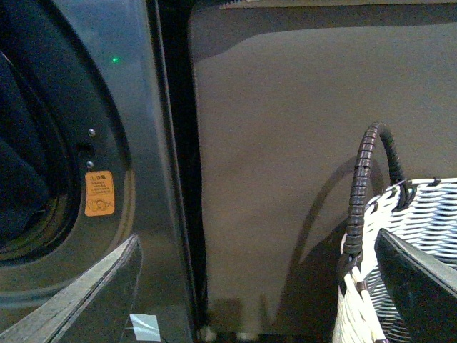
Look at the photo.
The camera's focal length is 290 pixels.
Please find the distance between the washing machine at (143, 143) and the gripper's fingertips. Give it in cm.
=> 22.5 cm
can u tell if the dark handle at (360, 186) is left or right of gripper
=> right
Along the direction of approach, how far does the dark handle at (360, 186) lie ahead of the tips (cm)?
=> 9.4 cm
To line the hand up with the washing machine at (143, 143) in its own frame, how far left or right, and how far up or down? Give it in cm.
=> left: 9.7 cm, down: 5.0 cm
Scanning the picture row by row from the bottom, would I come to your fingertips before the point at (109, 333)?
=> no
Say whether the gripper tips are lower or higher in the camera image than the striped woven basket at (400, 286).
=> higher
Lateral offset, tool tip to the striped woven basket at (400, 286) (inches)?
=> right: 1.7 in
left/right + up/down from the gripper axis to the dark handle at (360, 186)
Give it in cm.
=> right: 8.5 cm, down: 3.8 cm
